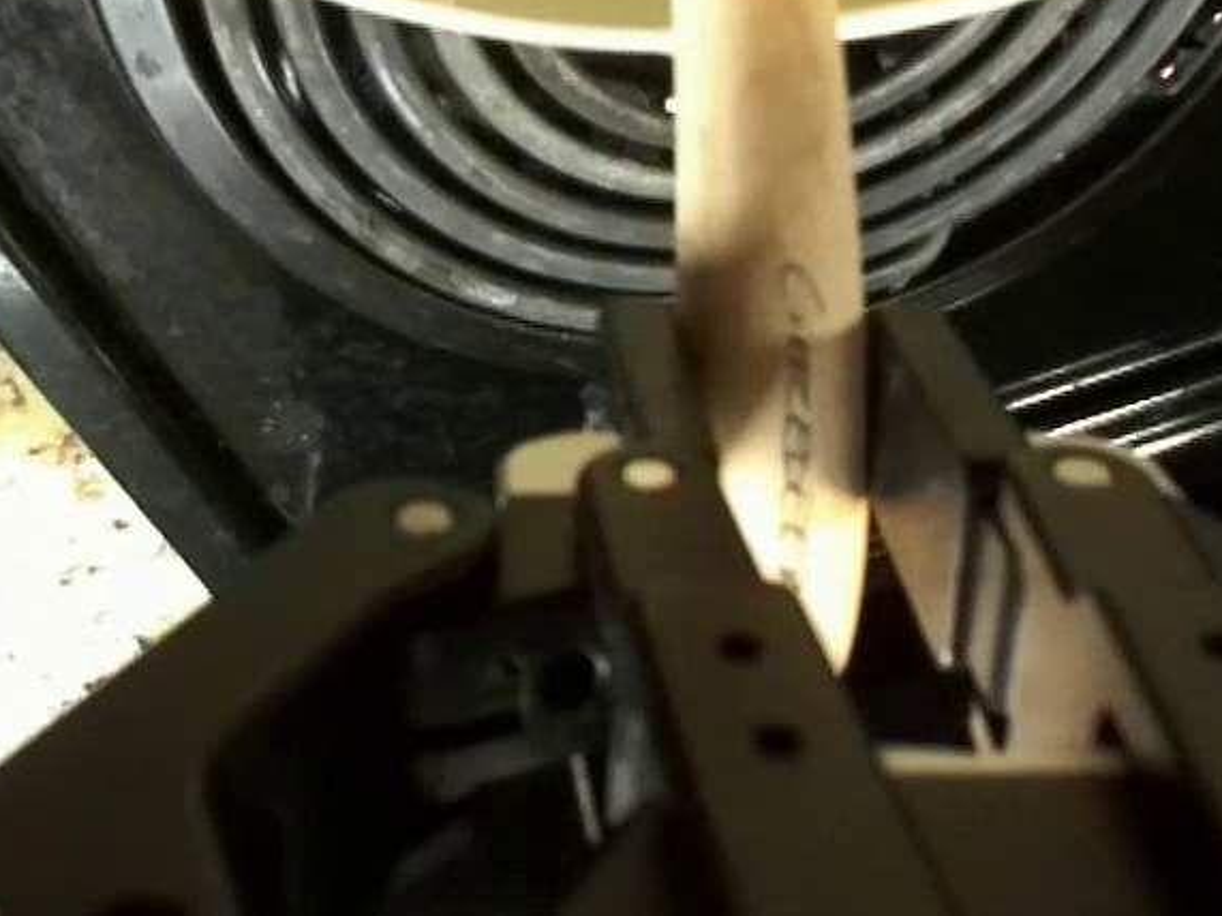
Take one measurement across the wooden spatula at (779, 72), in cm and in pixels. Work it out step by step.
Actual size ≈ 1.7 cm
Endpoints: (675, 81), (841, 67)
Size in pixels = √((841 − 675)² + (81 − 67)²) = 167 px
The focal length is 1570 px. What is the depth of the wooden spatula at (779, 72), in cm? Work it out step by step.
Distance from the camera = focal length × actual size / size in pixels = 1570 × 1.7 / 167 = 16.0 cm
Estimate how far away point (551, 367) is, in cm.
33.6
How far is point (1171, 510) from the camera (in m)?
0.125
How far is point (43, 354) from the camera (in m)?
0.308
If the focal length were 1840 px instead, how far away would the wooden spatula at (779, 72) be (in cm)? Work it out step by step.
Distance from the camera = focal length × actual size / size in pixels = 1840 × 1.7 / 167 = 18.7 cm
